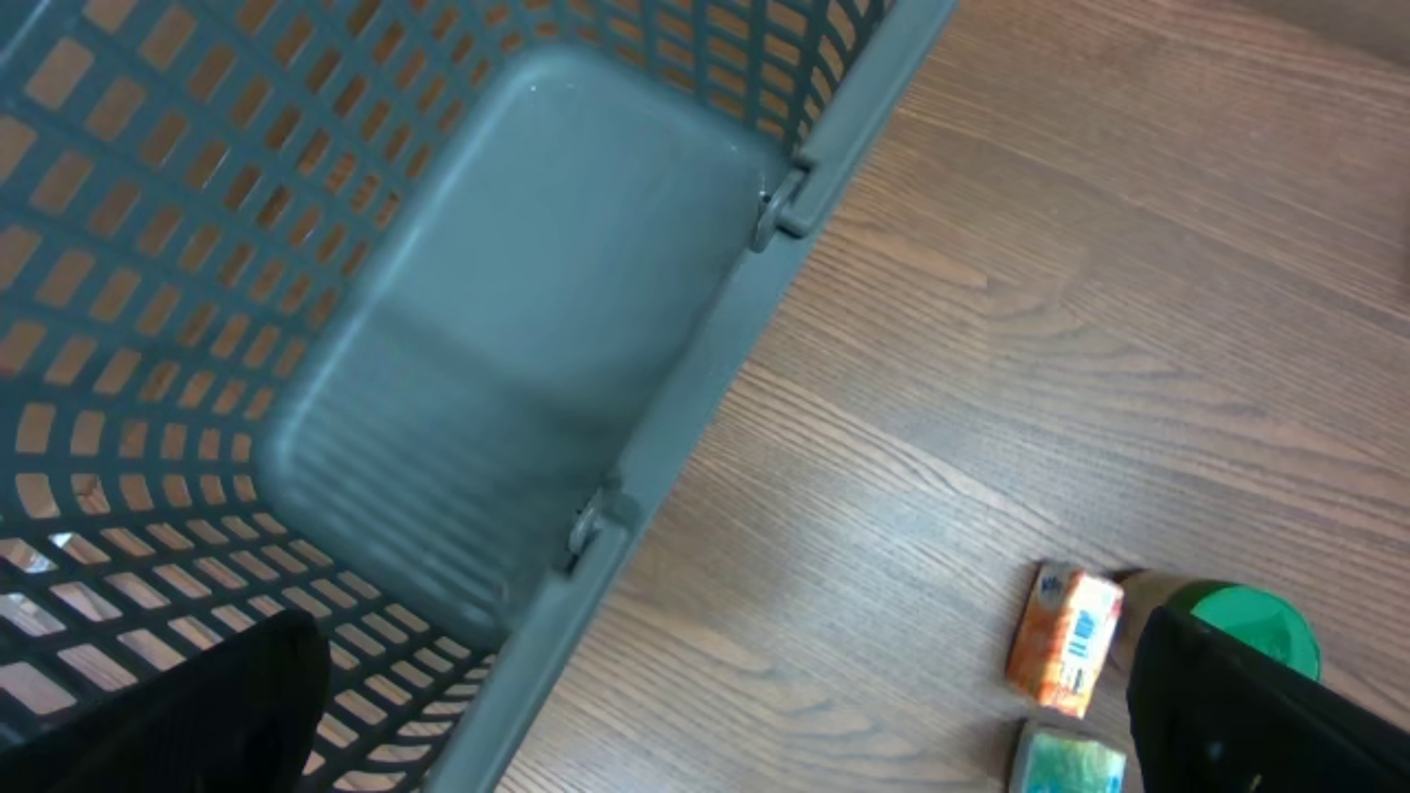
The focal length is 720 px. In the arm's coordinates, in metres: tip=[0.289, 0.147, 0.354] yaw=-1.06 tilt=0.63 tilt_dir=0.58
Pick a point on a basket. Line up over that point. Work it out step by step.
Basket: pixel (408, 232)
Spot straight below the gripper: (733, 551)
Gap right in the picture: about -0.211 m
Gap up in the picture: about 0.202 m
Picture right, in the arm's axes = (cos(yaw), sin(yaw)) = (cos(-1.06), sin(-1.06)) = (0.489, -0.872)
Picture up, in the arm's axes = (-sin(yaw), cos(yaw)) = (0.872, 0.489)
Move = gap right * picture right + gap up * picture up = -0.211 * (0.489, -0.872) + 0.202 * (0.872, 0.489) = (0.073, 0.283) m
Target = tip + move = (0.289, 0.147) + (0.073, 0.283) = (0.362, 0.430) m
Length of the move = sqrt(0.073^2 + 0.283^2) = 0.292 m
Already lined up (within 0.02 m)? 0.292 >= 0.02, so no
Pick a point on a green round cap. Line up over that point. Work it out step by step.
Green round cap: pixel (1241, 609)
Spot straight below the gripper: (733, 551)
Gap right in the picture: about 0.251 m
Gap up in the picture: about -0.023 m
Picture right, in the arm's axes = (cos(yaw), sin(yaw)) = (cos(-1.06), sin(-1.06)) = (0.489, -0.872)
Picture up, in the arm's axes = (-sin(yaw), cos(yaw)) = (0.872, 0.489)
Move = gap right * picture right + gap up * picture up = 0.251 * (0.489, -0.872) + (-0.023) * (0.872, 0.489) = (0.103, -0.230) m
Target = tip + move = (0.289, 0.147) + (0.103, -0.230) = (0.392, -0.083) m
Length of the move = sqrt(0.103^2 + (-0.230)^2) = 0.252 m
Already lined up (within 0.02 m)? 0.252 >= 0.02, so no
